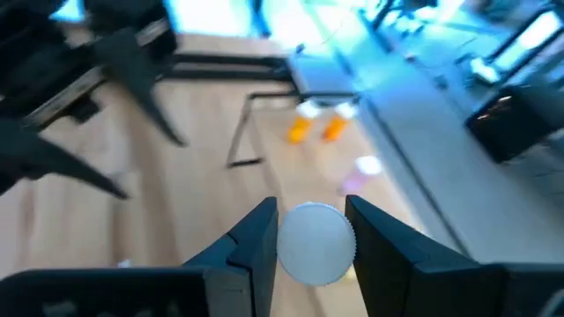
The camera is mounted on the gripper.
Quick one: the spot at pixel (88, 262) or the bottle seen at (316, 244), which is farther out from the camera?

The spot at pixel (88, 262).

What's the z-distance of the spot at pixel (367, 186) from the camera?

I'd say 42 centimetres.

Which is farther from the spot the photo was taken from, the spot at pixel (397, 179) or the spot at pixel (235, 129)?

The spot at pixel (397, 179) is the farther one.

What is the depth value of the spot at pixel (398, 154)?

Estimated at 207 centimetres.

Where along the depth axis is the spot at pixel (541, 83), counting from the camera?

The camera is 238 centimetres from the spot at pixel (541, 83).

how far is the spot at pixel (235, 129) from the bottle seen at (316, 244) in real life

Around 52 centimetres.

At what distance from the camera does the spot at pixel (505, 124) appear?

About 234 centimetres from the camera.

